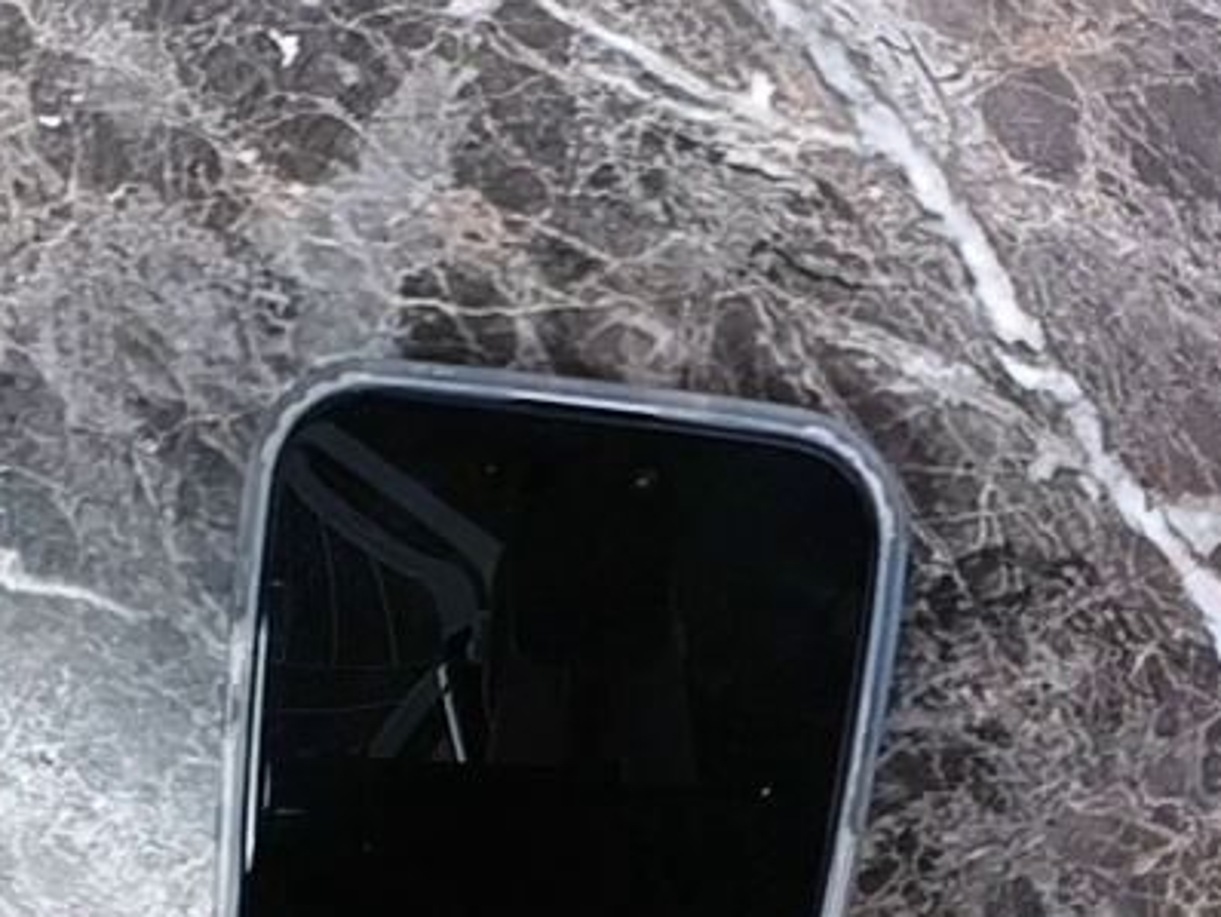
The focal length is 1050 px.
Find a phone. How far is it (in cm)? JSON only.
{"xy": [562, 645], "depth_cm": 11.9}
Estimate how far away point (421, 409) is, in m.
0.117
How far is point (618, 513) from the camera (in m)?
0.118
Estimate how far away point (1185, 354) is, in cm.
12.5
